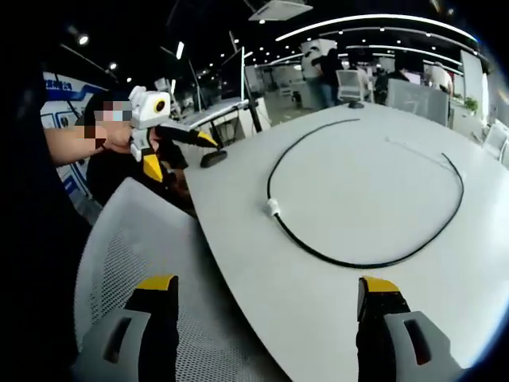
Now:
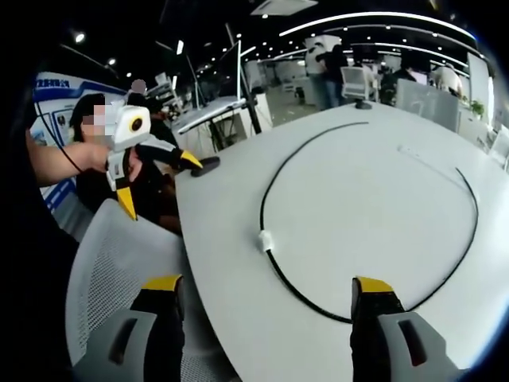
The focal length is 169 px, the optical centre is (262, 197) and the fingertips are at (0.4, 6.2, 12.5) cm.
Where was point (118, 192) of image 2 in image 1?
[145, 158]
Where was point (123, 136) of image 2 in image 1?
[147, 115]
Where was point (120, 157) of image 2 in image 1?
[144, 134]
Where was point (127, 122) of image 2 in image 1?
[152, 104]
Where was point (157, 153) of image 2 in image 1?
[176, 133]
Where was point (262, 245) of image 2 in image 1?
[270, 210]
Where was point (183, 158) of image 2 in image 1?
[200, 137]
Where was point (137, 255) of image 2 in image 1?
[153, 235]
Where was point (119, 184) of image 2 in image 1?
[145, 152]
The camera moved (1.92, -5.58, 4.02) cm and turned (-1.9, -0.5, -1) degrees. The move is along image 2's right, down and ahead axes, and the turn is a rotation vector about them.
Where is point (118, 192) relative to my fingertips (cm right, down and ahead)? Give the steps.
Match in image 1: (145, 158)
Lens distortion: too large to triangulate
Depth by eye: about 15.3 cm
Right of the camera: about -17.8 cm
Down from the camera: about -0.7 cm
From the fingertips = (right, down, depth) - fingertips = (-17.8, -0.7, 15.3) - (0.4, 6.2, 12.5) = (-18.2, -6.9, 2.8) cm
Between the fingers? no
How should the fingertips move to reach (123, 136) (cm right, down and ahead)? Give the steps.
Match in image 1: (147, 115)
Lens distortion: too large to triangulate
Depth by eye: about 17.7 cm
Right of the camera: about -20.9 cm
Down from the camera: about -9.2 cm
From the fingertips = (right, down, depth) - fingertips = (-20.9, -9.2, 17.7) - (0.4, 6.2, 12.5) = (-21.3, -15.4, 5.2) cm
Between the fingers? no
